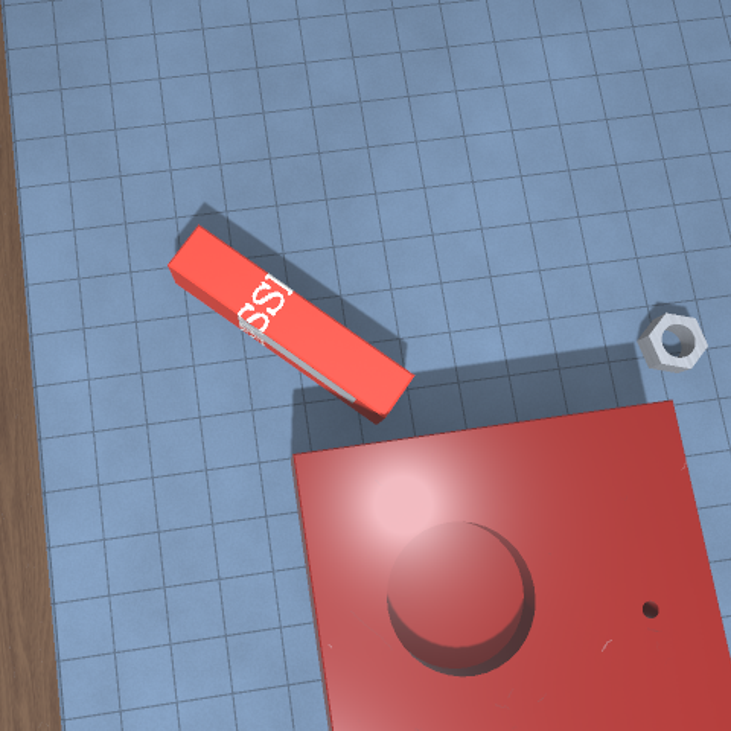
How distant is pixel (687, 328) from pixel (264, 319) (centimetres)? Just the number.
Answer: 15.6
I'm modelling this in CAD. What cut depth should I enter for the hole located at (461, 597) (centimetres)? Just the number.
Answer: 1.2
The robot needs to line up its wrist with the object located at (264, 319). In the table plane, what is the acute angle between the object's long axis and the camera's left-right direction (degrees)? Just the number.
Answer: 35
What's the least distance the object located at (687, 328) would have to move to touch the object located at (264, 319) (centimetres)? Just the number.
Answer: 9.1
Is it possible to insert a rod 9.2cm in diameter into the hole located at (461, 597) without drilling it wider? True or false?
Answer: false
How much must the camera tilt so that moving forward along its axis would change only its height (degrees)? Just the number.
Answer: 12
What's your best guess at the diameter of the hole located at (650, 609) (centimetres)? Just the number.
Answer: 0.5
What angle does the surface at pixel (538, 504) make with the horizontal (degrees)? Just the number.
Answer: 0
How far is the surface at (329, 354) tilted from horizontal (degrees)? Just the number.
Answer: 0
